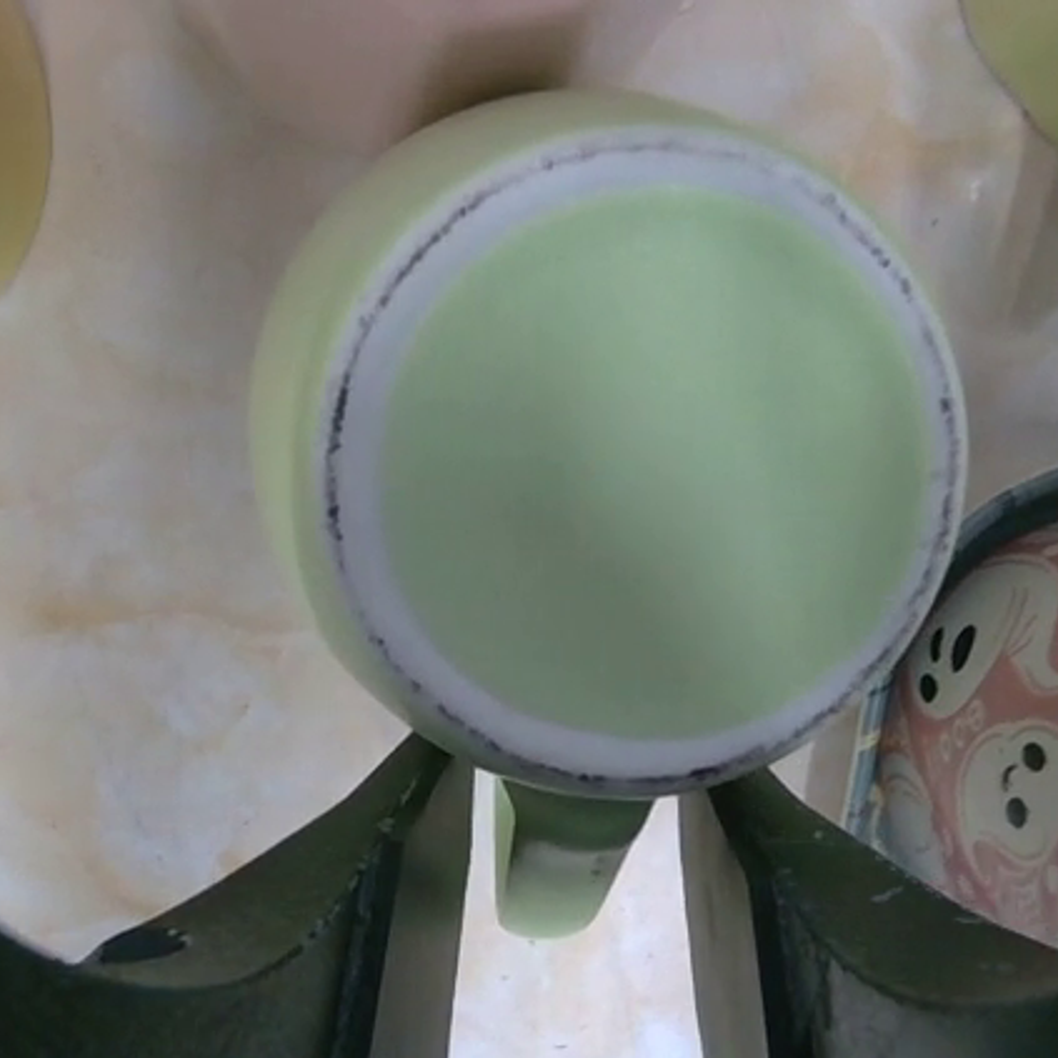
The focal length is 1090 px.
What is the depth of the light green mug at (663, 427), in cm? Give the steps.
Actual size ≈ 5.8 cm
Endpoints: (325, 638), (911, 274)
Apparent size = √((911 − 325)² + (638 − 274)²) = 690 px
Depth = focal length × actual size / apparent size = 1090 × 5.8 / 690 = 9.2 cm
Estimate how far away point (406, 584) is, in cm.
8.7
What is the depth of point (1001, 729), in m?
0.163
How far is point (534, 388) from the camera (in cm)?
8.5
